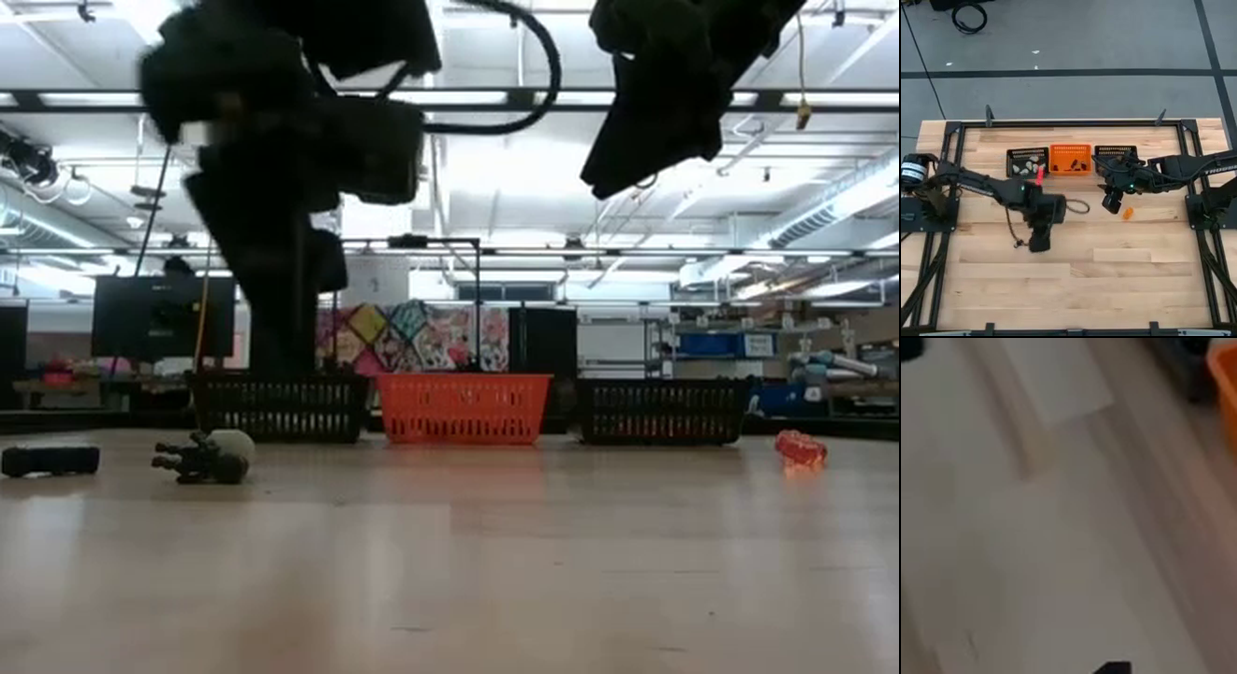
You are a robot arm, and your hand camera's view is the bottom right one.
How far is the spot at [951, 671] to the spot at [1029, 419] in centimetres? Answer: Best guess: 14 centimeters.
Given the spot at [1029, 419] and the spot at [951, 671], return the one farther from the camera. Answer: The spot at [1029, 419] is deeper.
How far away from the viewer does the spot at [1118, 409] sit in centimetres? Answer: Its depth is about 37 centimeters.
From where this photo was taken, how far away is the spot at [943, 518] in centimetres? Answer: Roughly 34 centimeters.
